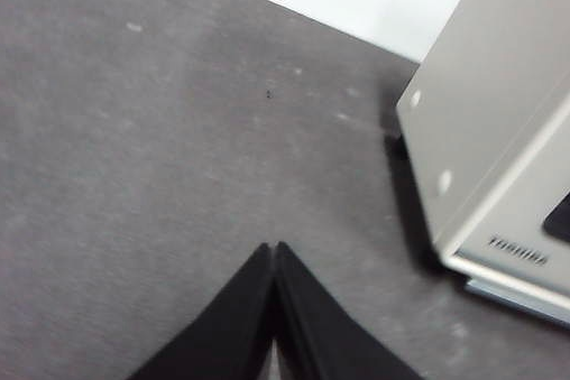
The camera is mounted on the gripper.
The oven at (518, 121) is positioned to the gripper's right.
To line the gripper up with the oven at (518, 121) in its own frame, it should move 5.4 inches to the right and 1.0 inches down.
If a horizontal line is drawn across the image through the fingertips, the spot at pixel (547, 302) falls below it.
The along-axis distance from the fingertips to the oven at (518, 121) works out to 6.7 inches.
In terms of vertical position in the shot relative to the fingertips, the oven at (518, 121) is further up.
